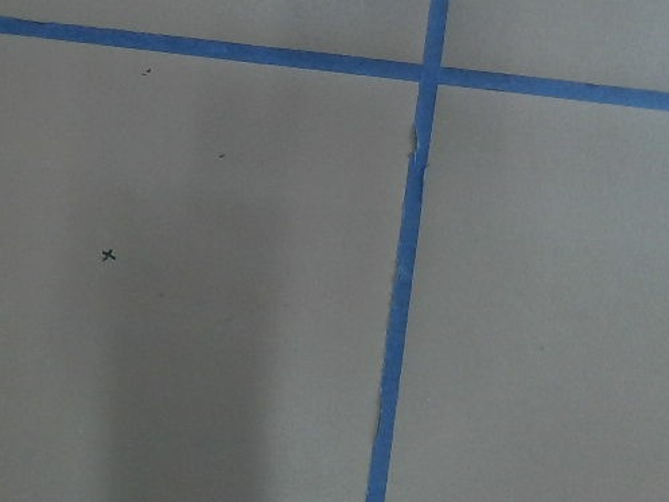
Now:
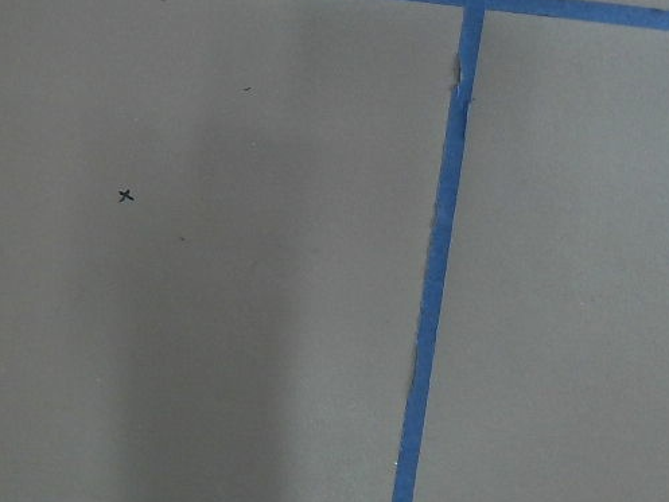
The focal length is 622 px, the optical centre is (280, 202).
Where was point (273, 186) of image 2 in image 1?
[247, 245]
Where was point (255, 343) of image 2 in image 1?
[230, 394]
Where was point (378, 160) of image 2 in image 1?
[344, 221]
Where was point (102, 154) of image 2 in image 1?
[87, 216]
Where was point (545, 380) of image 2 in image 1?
[501, 425]
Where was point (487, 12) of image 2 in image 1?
[440, 87]
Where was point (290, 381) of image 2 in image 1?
[263, 429]
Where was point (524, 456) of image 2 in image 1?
[483, 498]
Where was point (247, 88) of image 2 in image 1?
[222, 155]
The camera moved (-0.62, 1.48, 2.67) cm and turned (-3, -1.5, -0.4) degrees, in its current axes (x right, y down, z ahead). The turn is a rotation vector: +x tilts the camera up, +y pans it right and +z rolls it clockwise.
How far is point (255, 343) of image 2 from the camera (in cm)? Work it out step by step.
Same point in image 1: (230, 394)
Lens distortion: small
With the camera's turn undone = (230, 394) rotated by (3, 1.5, 0.4) degrees = (246, 358)
Parallax in y = 358 - 343 = 15 px
Pixels from centre = 358 - 202 = 156 px
Depth = (focal length * move down - pixels from centre * move ahead) / parallax = (622 * 1.48 - 156 * 2.67) / 15 = (920.56 - 416.52) / 15 = 504.04 / 15 = 33.6 cm
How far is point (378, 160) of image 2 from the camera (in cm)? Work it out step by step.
Same point in image 1: (344, 221)
Lens distortion: small
With the camera's turn undone = (344, 221) rotated by (3, 1.5, 0.4) degrees = (360, 189)
Parallax in y = 189 - 160 = 29 px
Pixels from centre = 189 - 202 = -13 px
Depth = (focal length * move down - pixels from centre * move ahead) / parallax = (622 * 1.48 - (-13) * 2.67) / 29 = (920.56 - (-34.71)) / 29 = 955.27 / 29 = 32.9 cm
